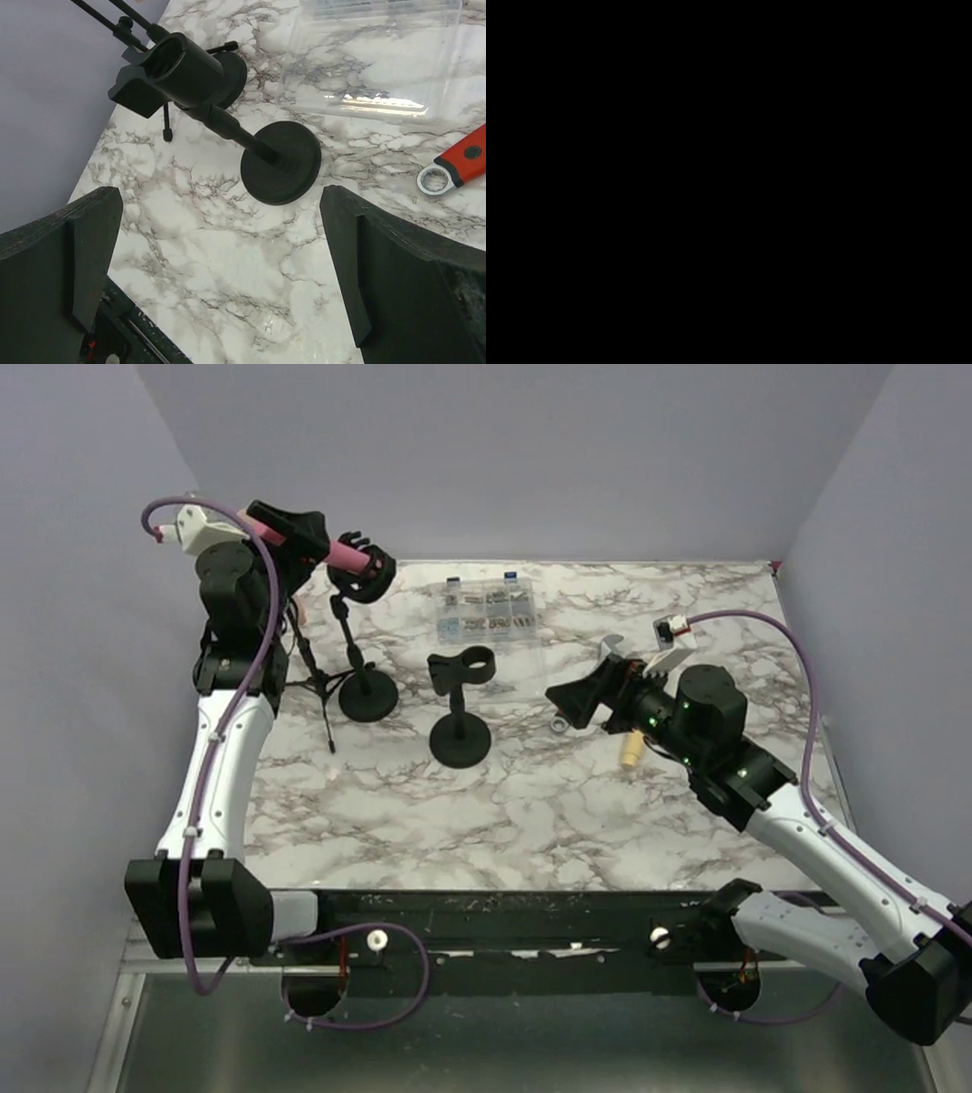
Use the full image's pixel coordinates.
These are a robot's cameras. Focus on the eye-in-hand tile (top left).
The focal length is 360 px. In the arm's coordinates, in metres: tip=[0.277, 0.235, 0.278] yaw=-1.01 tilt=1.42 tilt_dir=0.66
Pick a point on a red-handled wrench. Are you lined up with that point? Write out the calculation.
Red-handled wrench: pixel (477, 151)
Going straight down, the gripper lands at: (386, 278)
Offset right in the picture ≈ 0.106 m
Offset up in the picture ≈ 0.095 m
Picture right, in the arm's axes = (cos(yaw), sin(yaw)) = (cos(-1.01), sin(-1.01)) = (0.532, -0.847)
Picture up, in the arm's axes = (-sin(yaw), cos(yaw)) = (0.847, 0.532)
Move = offset right × picture right + offset up × picture up = 0.106 × (0.532, -0.847) + 0.095 × (0.847, 0.532) = (0.137, -0.039) m
Target = tip + move = (0.277, 0.235) + (0.137, -0.039) = (0.414, 0.196) m
Distance to move = √(0.137² + (-0.039)²) = 0.142 m
Lined up (within 0.02 m)? 0.142 ≥ 0.02, so no
